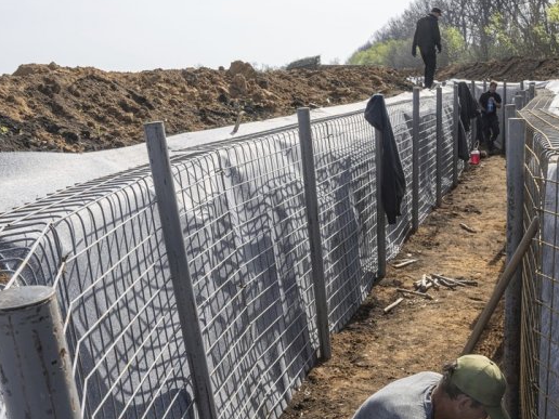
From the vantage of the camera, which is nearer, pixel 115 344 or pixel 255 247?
pixel 115 344

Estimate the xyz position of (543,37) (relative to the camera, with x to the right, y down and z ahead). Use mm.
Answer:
(11941, -7846, 29155)

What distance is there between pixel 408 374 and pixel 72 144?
19.6 feet

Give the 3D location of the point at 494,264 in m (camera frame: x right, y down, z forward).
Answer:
(2.57, 0.65, 7.58)

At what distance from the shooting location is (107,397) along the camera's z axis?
2512 mm

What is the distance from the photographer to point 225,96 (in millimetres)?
13549

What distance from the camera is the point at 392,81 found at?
23797 mm

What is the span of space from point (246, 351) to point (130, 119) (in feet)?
24.3

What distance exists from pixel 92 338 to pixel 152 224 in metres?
0.73

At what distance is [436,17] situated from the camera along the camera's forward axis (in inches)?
639

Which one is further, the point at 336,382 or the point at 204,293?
the point at 336,382

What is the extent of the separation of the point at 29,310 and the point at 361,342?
4822 mm

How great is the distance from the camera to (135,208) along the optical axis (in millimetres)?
2979

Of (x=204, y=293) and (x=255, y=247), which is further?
(x=255, y=247)

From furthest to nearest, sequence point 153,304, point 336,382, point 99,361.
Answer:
point 336,382
point 153,304
point 99,361

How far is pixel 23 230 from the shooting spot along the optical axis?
7.76ft

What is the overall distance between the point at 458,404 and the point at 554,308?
2.10 ft

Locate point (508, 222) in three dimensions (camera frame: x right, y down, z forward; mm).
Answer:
(1294, 68, 3591)

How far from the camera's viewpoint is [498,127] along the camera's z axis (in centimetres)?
1592

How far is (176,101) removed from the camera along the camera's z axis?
12.5m

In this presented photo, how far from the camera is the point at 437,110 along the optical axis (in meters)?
10.5

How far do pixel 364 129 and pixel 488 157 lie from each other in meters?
9.90

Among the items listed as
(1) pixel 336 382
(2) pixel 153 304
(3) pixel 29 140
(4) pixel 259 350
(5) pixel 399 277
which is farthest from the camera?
(3) pixel 29 140
